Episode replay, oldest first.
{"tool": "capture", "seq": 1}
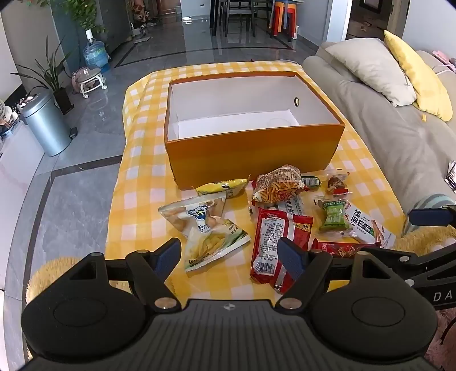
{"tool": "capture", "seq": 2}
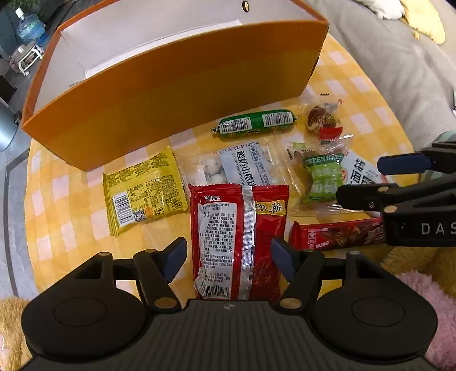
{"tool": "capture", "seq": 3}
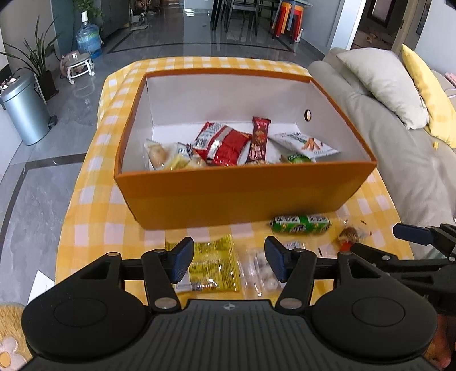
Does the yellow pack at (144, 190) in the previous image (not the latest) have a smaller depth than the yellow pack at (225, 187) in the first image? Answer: yes
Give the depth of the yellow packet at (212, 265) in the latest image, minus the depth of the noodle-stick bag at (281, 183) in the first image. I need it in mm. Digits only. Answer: -76
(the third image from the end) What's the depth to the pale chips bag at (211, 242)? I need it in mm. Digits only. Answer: 283
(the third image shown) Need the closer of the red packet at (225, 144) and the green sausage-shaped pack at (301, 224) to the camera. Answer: green sausage-shaped pack
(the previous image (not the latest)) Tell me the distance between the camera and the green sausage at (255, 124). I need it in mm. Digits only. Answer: 210
